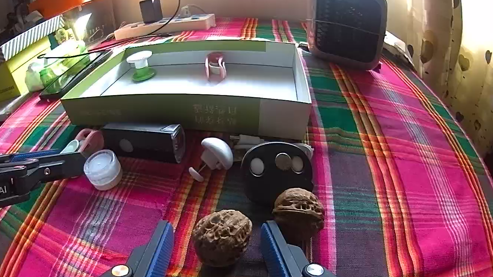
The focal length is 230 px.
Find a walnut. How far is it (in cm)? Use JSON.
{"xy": [221, 235], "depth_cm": 9.9}
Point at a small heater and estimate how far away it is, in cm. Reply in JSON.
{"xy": [349, 12], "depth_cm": 20.9}
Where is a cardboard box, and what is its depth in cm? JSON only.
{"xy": [180, 86], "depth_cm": 24.5}
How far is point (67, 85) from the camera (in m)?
0.289
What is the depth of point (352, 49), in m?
0.242
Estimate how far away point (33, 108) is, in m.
0.285
